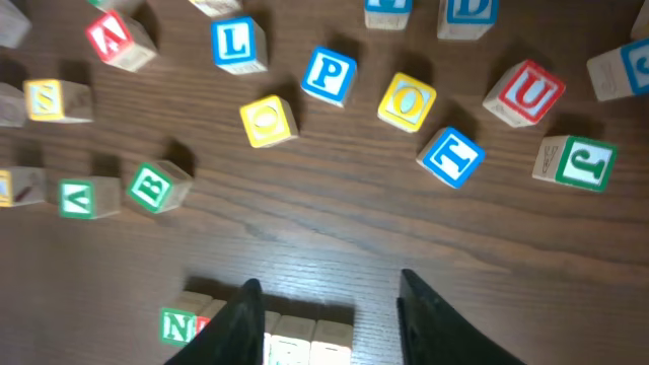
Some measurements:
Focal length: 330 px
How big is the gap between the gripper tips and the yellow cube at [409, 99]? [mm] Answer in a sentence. The yellow cube at [409, 99] lies roughly 160 mm from the fingertips.
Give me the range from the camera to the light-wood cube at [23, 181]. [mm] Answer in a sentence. The light-wood cube at [23, 181] is at a depth of 277 mm.
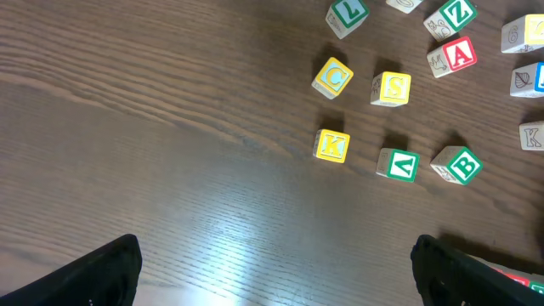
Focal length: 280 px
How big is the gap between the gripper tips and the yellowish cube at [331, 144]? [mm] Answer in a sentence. The yellowish cube at [331, 144] lies roughly 204 mm from the fingertips.
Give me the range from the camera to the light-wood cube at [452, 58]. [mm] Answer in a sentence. The light-wood cube at [452, 58] is at a depth of 282 mm.
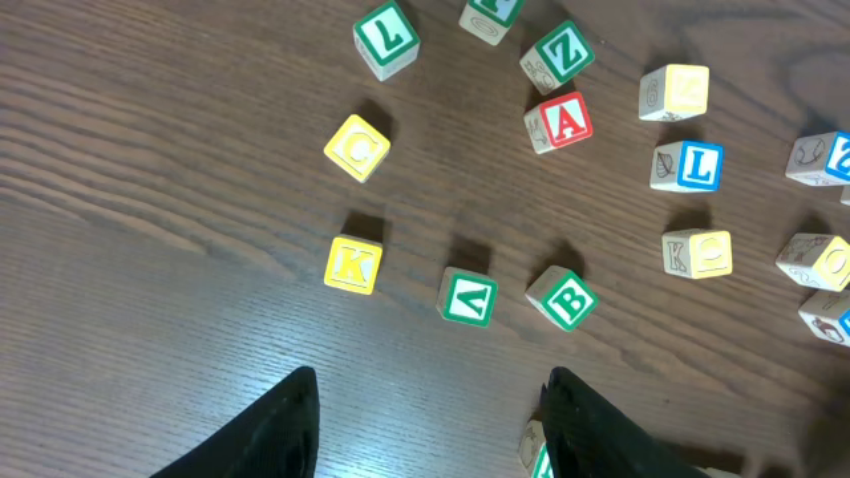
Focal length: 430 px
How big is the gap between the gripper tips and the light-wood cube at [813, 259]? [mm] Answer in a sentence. The light-wood cube at [813, 259] lies roughly 342 mm from the fingertips.
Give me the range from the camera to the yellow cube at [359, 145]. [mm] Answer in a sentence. The yellow cube at [359, 145] is at a depth of 258 mm.
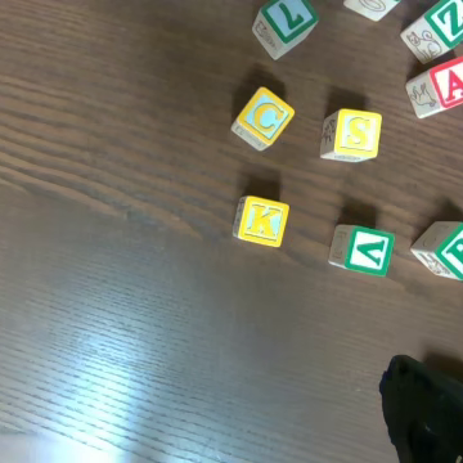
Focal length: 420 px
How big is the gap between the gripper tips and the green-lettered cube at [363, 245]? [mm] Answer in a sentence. The green-lettered cube at [363, 245] lies roughly 234 mm from the fingertips.
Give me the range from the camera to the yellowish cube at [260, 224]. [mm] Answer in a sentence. The yellowish cube at [260, 224] is at a depth of 286 mm.
